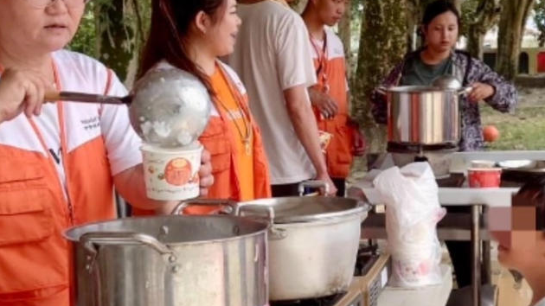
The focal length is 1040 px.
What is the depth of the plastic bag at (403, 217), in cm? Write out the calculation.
Edge pixels: (391, 166), (430, 285)
True size ≈ 36.3 cm
Apparent size = sqrt((430 - 391)^2 + (285 - 166)^2) = 125 px
Distance = focal length * true size / apparent size = 1040 * 36.3 / 125 = 302.0 cm
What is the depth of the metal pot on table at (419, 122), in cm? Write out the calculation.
Edge pixels: (386, 118), (460, 118)
True size ≈ 34.0 cm
Apparent size = 460 - 386 = 74 px
Distance = focal length * true size / apparent size = 1040 * 34.0 / 74 = 477.8 cm
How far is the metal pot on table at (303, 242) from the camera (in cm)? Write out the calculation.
Edge pixels: (238, 212), (367, 212)
True size ≈ 27.1 cm
Apparent size = 367 - 238 = 129 px
Distance = focal length * true size / apparent size = 1040 * 27.1 / 129 = 218.5 cm
